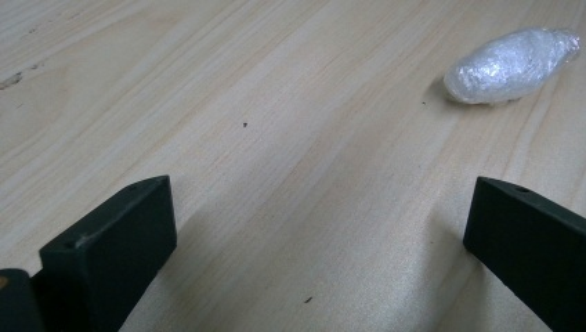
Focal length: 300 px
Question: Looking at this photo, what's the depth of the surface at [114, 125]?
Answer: ~0.118 metres

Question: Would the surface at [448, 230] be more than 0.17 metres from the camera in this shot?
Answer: nope

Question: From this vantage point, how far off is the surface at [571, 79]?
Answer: ~0.128 metres

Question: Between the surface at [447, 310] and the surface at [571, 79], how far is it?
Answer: ~0.116 metres

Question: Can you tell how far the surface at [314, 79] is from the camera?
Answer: ~0.128 metres

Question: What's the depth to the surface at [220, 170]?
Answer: ~0.109 metres

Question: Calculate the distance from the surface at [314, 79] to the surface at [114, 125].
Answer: ~0.083 metres

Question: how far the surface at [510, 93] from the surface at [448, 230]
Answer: ~0.059 metres

